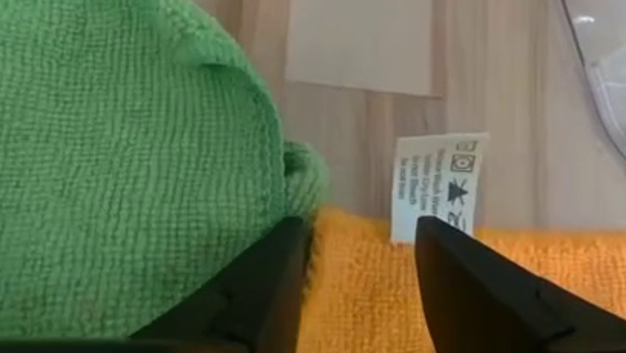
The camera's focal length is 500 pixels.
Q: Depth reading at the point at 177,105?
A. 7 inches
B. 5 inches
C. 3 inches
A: B
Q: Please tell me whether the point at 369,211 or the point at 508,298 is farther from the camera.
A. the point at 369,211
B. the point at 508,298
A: A
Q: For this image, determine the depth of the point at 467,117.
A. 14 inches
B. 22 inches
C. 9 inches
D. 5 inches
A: D
